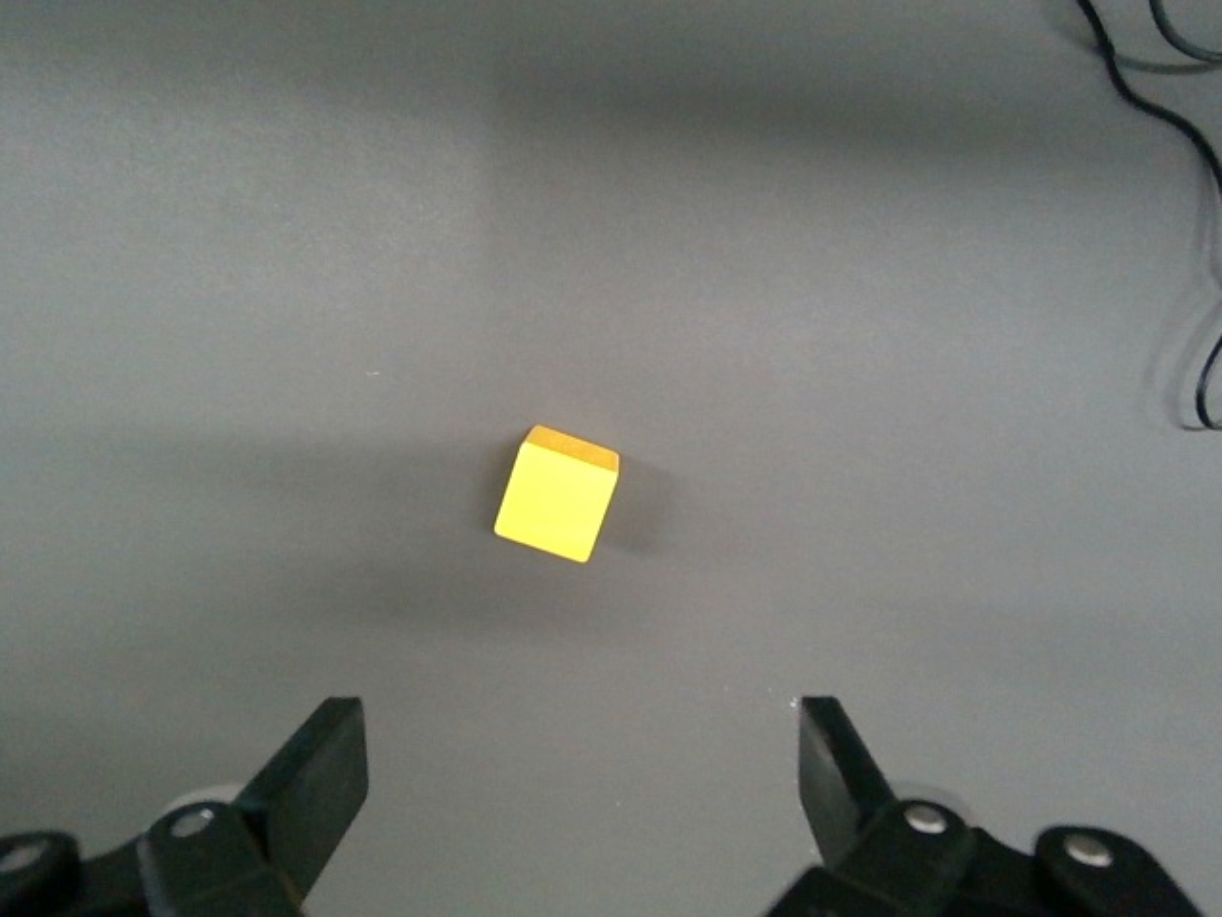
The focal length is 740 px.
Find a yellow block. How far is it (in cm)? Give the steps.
Position in the image: (562, 482)
Opposite edges: (510, 477), (606, 509)
Size in pixels = √((606 - 510)² + (509 - 477)²) = 101 px
Real size ≈ 5.0 cm
Depth = focal length · real size / size in pixels = 740 · 5.0 / 101 = 36.6 cm
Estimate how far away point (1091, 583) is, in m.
0.43
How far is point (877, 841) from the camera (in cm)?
10.1
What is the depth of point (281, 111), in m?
0.38
